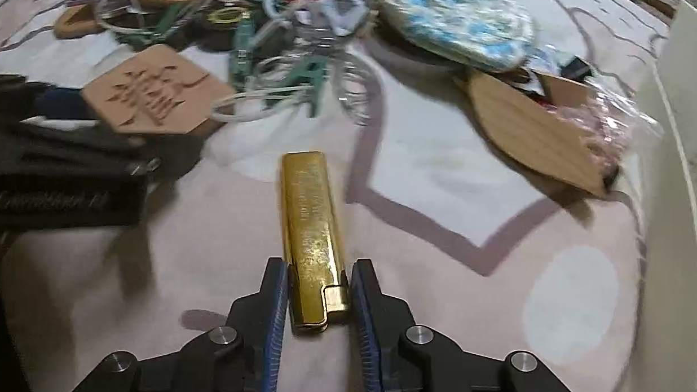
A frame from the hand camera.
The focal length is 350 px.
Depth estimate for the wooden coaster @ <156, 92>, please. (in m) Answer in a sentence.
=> Its depth is about 0.167 m.
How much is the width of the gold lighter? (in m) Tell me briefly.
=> The gold lighter: about 0.021 m.
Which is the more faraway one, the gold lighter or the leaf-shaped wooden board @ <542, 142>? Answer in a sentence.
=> The leaf-shaped wooden board is farther.
